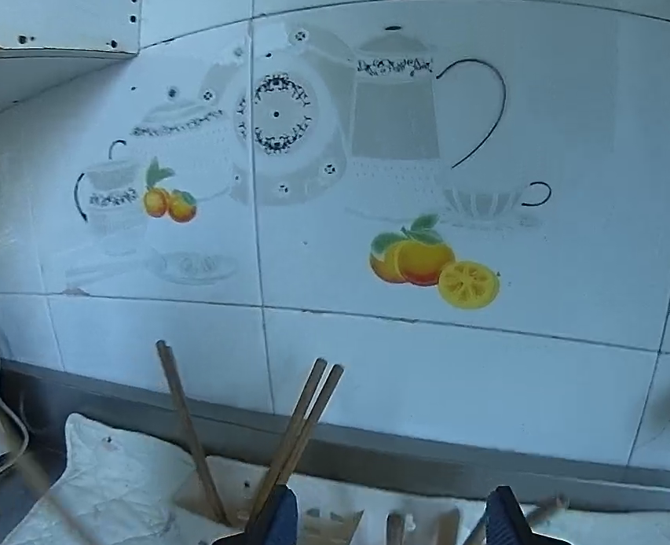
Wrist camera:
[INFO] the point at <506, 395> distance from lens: 362 millimeters
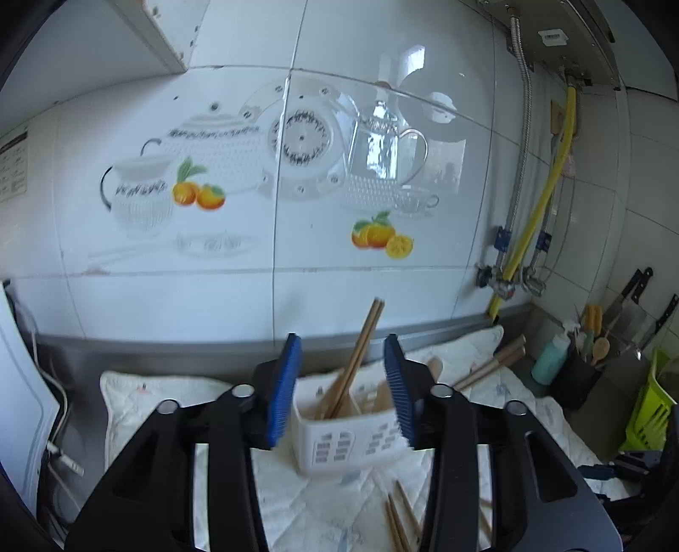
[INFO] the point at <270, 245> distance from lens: 310 millimeters
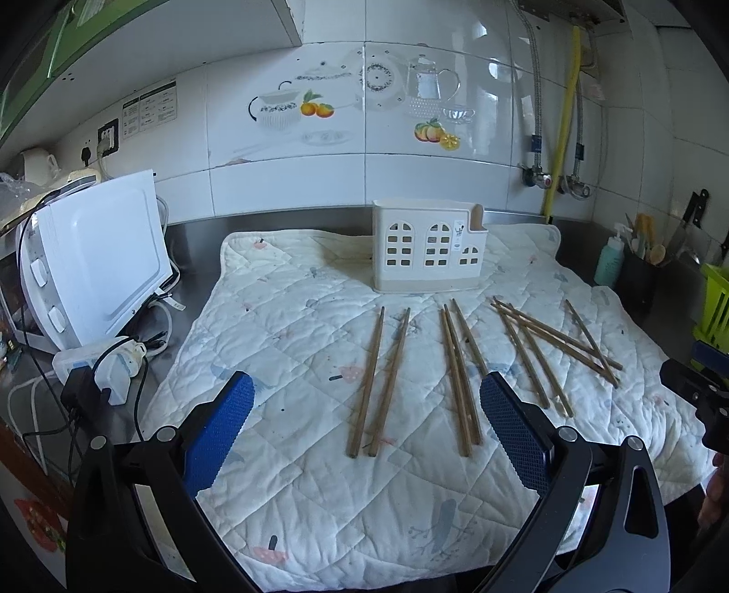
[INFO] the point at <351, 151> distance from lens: 505 millimeters
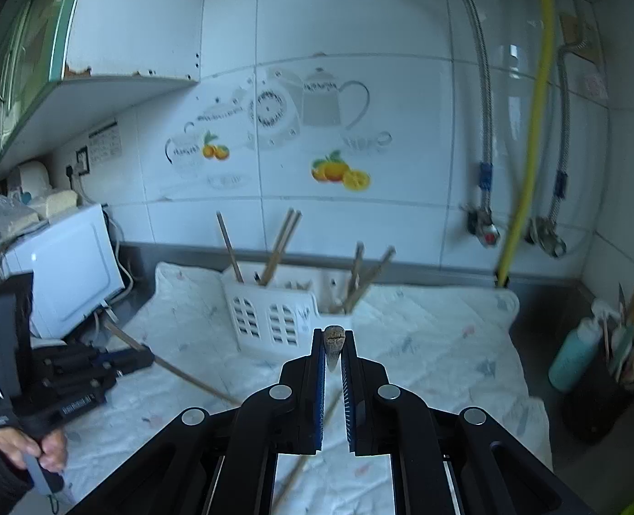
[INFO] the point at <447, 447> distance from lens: 59 millimeters
